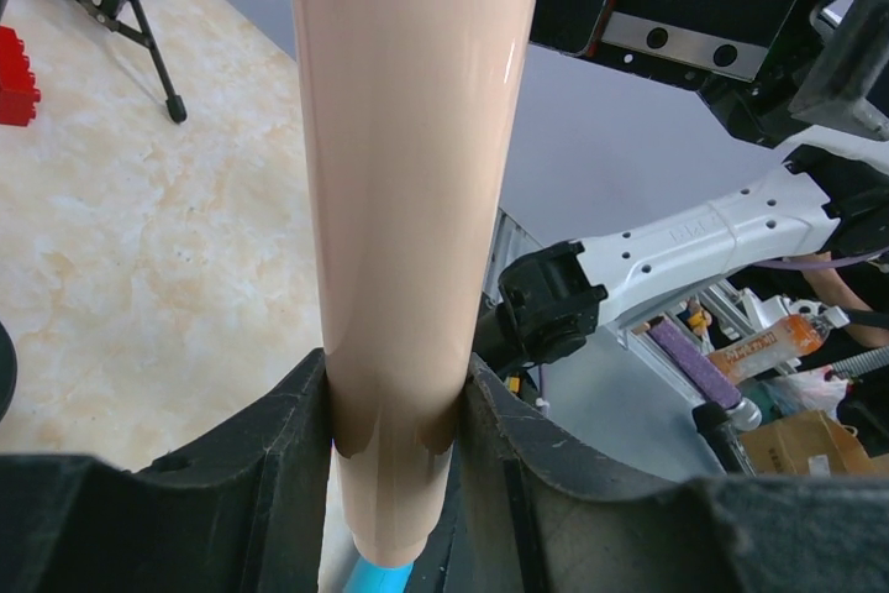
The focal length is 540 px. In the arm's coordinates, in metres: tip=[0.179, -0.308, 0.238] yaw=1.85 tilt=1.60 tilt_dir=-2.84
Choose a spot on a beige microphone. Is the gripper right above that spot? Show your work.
Beige microphone: pixel (410, 185)
Where the gripper would land: (154, 564)
Error right in the picture ≈ -0.042 m, after correcting for the viewing angle (in raw pixels, the point is right of the landing spot)
Error up in the picture ≈ -0.021 m, after correcting for the viewing angle (in raw pixels, the point is above the landing spot)
Picture right, in the arm's axes = (cos(yaw), sin(yaw)) = (cos(1.85), sin(1.85)) = (-0.276, 0.961)
Picture up, in the arm's axes = (-sin(yaw), cos(yaw)) = (-0.961, -0.276)
Move = error right · picture right + error up · picture up = -0.042 · (-0.276, 0.961) + (-0.021) · (-0.961, -0.276) = (0.032, -0.035) m
Goal = tip + move = (0.179, -0.308) + (0.032, -0.035) = (0.211, -0.343) m
Length of the move = √(0.032² + (-0.035)²) = 0.047 m
Lined up (within 0.02 m)? 0.047 ≥ 0.02, so no
